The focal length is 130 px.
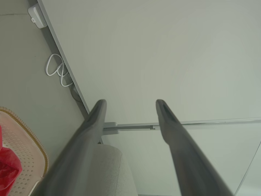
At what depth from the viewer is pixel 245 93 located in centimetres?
69.4

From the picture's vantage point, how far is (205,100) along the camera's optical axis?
0.752 metres

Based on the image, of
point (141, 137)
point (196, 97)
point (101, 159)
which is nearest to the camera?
point (101, 159)

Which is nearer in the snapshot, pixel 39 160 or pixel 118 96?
pixel 39 160

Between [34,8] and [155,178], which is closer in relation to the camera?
[34,8]

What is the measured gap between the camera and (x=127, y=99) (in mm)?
816

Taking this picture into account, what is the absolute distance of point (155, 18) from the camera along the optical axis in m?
0.548

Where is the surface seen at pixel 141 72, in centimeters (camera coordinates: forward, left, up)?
(70.2, -5.8, 13.4)

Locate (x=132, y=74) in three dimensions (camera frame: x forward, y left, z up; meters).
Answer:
(0.714, -0.012, 0.126)

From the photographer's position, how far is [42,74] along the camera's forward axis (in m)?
0.646

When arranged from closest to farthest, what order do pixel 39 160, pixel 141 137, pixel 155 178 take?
pixel 39 160
pixel 141 137
pixel 155 178

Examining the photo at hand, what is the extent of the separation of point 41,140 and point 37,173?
21.6 cm

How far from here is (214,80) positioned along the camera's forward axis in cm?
67.7

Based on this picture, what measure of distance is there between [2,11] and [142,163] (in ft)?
4.272

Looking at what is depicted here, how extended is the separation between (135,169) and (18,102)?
1110 mm

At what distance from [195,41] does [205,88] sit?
270mm

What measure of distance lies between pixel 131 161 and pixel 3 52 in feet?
3.746

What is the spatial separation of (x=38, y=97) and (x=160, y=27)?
0.636 metres

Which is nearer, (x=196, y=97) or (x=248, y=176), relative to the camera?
(x=196, y=97)

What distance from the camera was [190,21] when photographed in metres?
0.536

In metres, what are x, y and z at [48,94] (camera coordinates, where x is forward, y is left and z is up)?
(0.675, 0.411, 0.016)

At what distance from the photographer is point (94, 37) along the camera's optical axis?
0.624 metres

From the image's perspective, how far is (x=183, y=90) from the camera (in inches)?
28.80
